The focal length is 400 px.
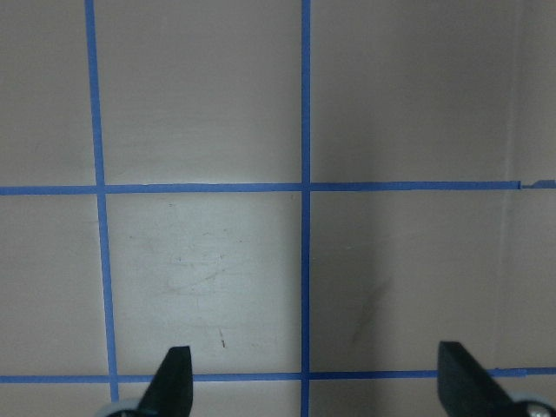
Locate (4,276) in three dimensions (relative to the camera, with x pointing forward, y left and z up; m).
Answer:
(0.488, 0.338, -0.084)

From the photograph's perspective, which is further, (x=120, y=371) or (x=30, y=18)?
(x=120, y=371)

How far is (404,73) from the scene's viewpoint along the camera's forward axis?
1.513 feet

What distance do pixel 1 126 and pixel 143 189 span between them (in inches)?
7.01

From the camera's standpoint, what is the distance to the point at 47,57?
454 mm

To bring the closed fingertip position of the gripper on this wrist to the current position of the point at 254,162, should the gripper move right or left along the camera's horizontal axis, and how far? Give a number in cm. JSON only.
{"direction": "left", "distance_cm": 4.3}

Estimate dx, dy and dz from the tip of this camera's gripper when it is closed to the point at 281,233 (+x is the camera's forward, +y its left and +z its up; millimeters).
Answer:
(324, 12, 28)

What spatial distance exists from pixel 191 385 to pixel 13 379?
0.497 meters

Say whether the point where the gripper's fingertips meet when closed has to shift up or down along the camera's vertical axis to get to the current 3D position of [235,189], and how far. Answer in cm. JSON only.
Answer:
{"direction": "up", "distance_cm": 8.0}

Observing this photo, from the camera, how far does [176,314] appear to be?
49.7cm

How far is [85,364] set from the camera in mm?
504

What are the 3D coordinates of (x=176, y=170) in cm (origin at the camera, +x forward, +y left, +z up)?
(47.3, 12.4, 4.4)

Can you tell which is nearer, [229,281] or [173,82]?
[173,82]

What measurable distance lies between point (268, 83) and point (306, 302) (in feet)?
0.873

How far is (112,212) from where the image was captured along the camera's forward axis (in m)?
0.479

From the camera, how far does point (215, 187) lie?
47.5 cm

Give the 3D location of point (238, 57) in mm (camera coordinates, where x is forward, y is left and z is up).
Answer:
(457, 49, 171)

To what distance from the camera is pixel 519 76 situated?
46.4 centimetres

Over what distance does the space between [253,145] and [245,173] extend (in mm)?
34

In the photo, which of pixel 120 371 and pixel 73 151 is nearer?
pixel 73 151

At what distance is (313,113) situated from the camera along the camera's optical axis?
466mm

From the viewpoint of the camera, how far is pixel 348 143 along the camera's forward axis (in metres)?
0.471

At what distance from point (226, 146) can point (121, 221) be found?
155 millimetres

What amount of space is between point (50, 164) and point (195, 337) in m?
0.269

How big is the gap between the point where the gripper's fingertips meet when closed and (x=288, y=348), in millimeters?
364
